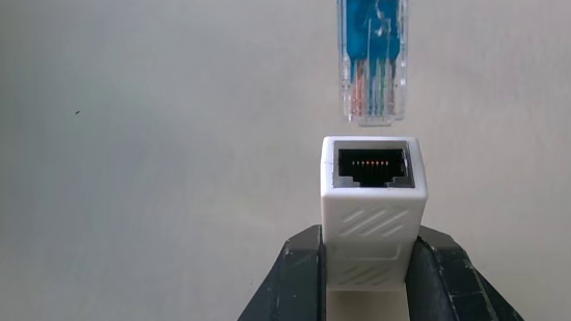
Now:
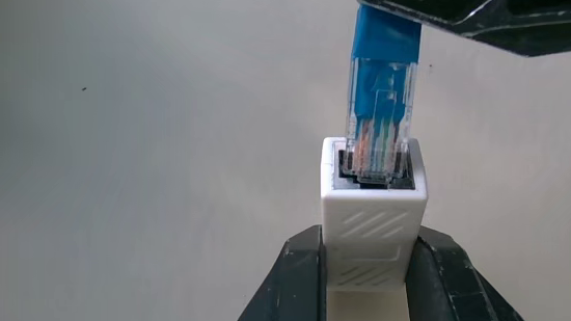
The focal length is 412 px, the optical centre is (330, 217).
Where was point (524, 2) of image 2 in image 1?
out of view
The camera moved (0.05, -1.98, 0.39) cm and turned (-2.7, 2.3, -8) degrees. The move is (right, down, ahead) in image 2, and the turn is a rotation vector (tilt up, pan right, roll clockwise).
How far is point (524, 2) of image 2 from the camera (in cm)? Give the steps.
Same point in image 1: out of view, so can't triangulate
Depth ≈ 5.9 cm
